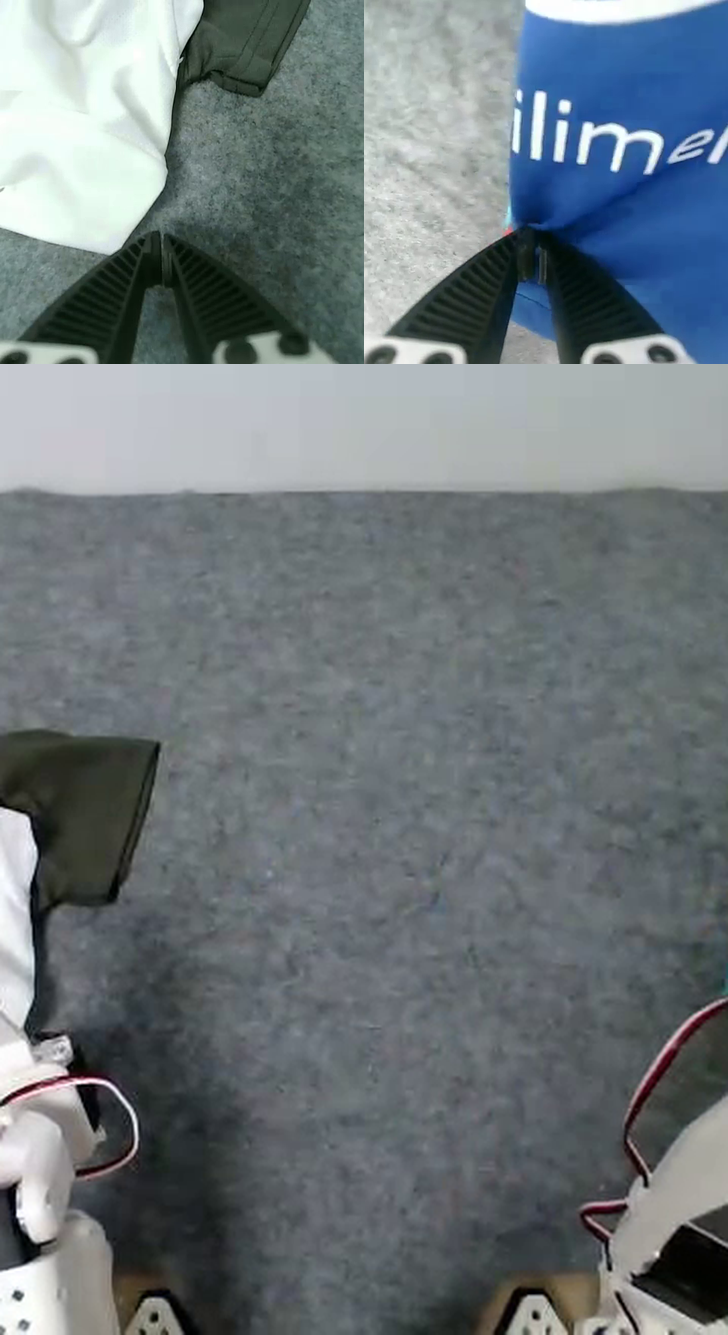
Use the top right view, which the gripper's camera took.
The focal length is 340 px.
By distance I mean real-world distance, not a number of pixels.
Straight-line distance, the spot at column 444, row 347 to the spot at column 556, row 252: 52 millimetres.
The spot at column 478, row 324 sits 86 millimetres from the camera.
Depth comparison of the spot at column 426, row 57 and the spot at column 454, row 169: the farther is the spot at column 454, row 169.
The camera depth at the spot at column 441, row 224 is 175 millimetres.
